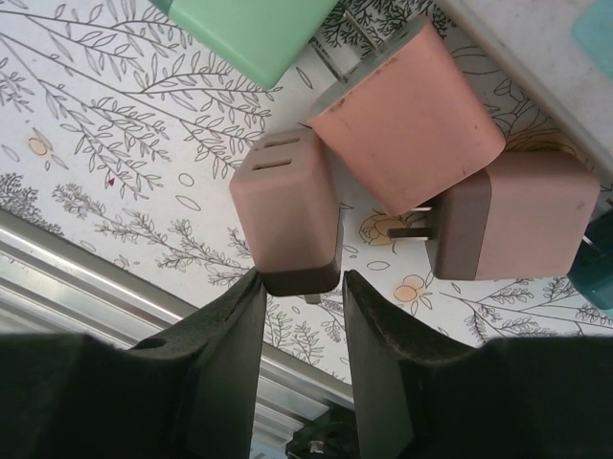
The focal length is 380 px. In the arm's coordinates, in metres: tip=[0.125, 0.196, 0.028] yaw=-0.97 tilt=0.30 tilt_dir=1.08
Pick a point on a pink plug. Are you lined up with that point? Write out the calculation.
Pink plug: pixel (285, 215)
Going straight down, the gripper lands at: (311, 244)
Error right in the image ≈ -0.003 m
Error up in the image ≈ 0.040 m
Image right, in the arm's axes = (cos(yaw), sin(yaw)) = (cos(-0.97), sin(-0.97)) = (0.565, -0.825)
Image up, in the arm's axes = (-sin(yaw), cos(yaw)) = (0.825, 0.565)
Move = error right · image right + error up · image up = -0.003 · (0.565, -0.825) + 0.040 · (0.825, 0.565) = (0.031, 0.025) m
Target = tip + move = (0.125, 0.196) + (0.031, 0.025) = (0.156, 0.221) m
Distance to move = √(0.031² + 0.025²) = 0.040 m
Lined up (within 0.02 m)? 0.040 ≥ 0.02, so no
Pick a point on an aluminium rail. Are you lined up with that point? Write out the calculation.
Aluminium rail: pixel (97, 277)
Going straight down, the gripper lands at: (311, 244)
Error right in the image ≈ -0.114 m
Error up in the image ≈ -0.034 m
Image right, in the arm's axes = (cos(yaw), sin(yaw)) = (cos(-0.97), sin(-0.97)) = (0.565, -0.825)
Image up, in the arm's axes = (-sin(yaw), cos(yaw)) = (0.825, 0.565)
Move = error right · image right + error up · image up = -0.114 · (0.565, -0.825) + (-0.034) · (0.825, 0.565) = (-0.092, 0.075) m
Target = tip + move = (0.125, 0.196) + (-0.092, 0.075) = (0.033, 0.271) m
Distance to move = √((-0.092)² + 0.075²) = 0.119 m
Lined up (within 0.02 m)? 0.119 ≥ 0.02, so no
